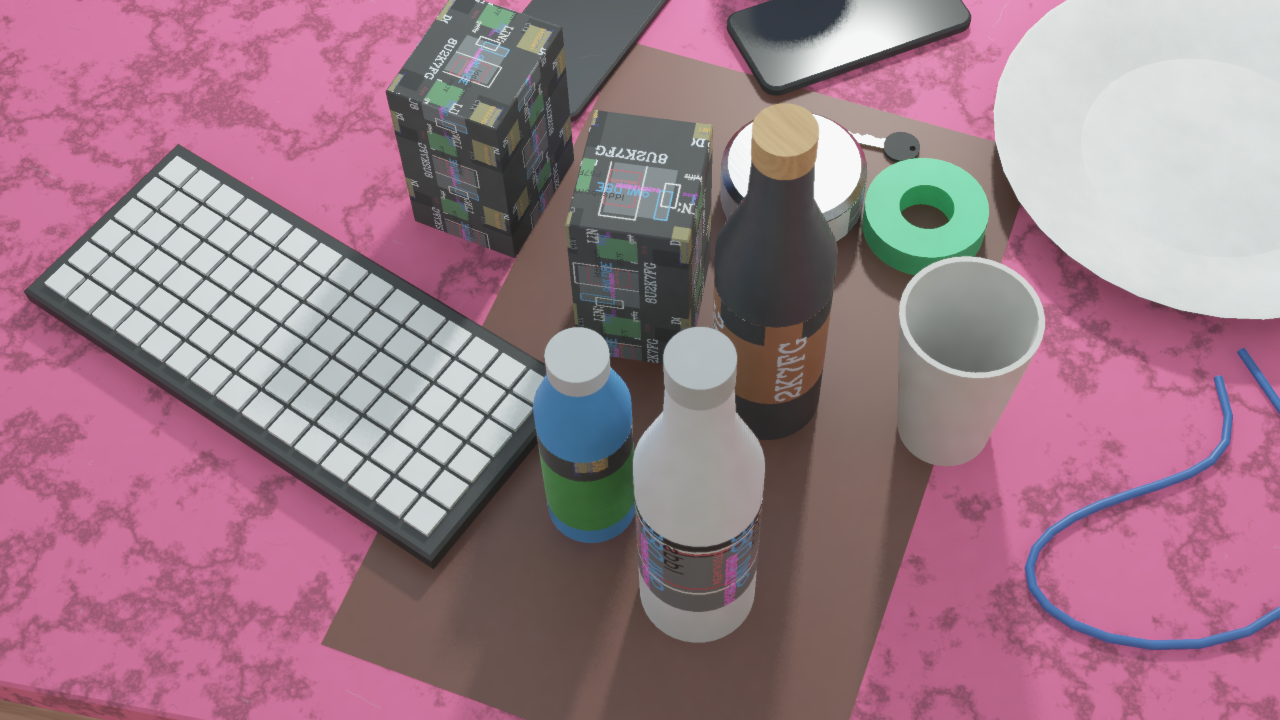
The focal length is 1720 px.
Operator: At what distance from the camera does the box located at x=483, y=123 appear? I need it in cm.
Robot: 91.0
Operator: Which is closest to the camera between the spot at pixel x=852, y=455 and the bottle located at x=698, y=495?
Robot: bottle located at x=698, y=495
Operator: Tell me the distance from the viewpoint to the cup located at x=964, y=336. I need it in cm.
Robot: 91.4
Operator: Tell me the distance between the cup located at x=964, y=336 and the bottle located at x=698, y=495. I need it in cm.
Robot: 22.9
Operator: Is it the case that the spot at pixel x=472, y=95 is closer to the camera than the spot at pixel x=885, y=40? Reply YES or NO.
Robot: YES.
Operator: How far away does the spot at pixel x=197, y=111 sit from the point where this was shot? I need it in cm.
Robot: 107.4
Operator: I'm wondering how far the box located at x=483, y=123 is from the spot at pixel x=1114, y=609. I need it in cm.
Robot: 41.5
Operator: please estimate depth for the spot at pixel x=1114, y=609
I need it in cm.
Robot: 88.7
